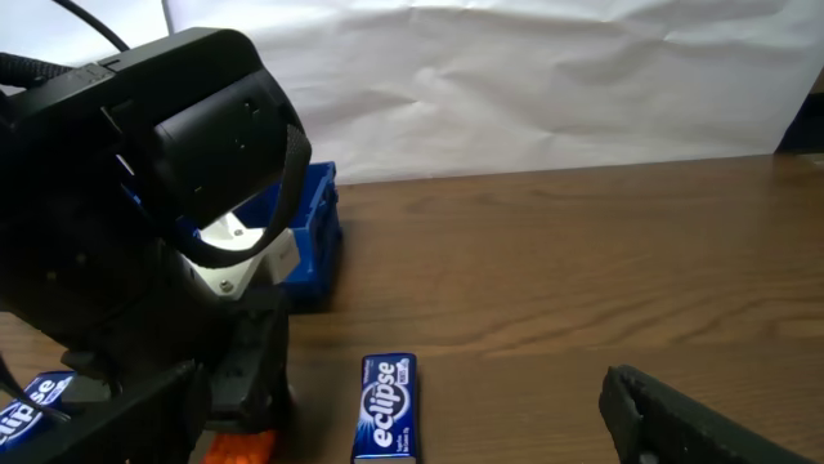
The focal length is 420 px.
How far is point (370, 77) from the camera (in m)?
0.517
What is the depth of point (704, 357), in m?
0.303
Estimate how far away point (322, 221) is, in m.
0.397
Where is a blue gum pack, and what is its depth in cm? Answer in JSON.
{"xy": [385, 411], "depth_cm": 26.2}
